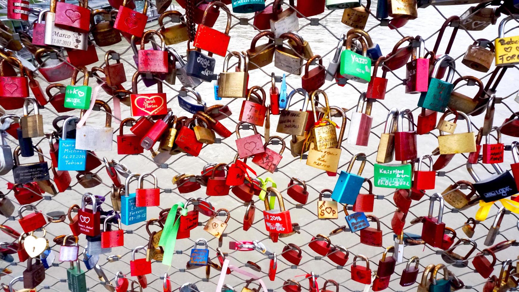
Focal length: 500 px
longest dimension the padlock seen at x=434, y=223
~0.080m
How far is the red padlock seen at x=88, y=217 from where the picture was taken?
~0.786m
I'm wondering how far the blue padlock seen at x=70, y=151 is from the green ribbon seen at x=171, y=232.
~0.192m
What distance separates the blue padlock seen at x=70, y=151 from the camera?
~0.730m
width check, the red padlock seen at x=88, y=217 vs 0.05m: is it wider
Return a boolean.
false
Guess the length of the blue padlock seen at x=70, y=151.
~0.075m
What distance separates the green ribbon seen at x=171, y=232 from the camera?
~0.765m
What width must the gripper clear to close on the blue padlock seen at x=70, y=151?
~0.042m
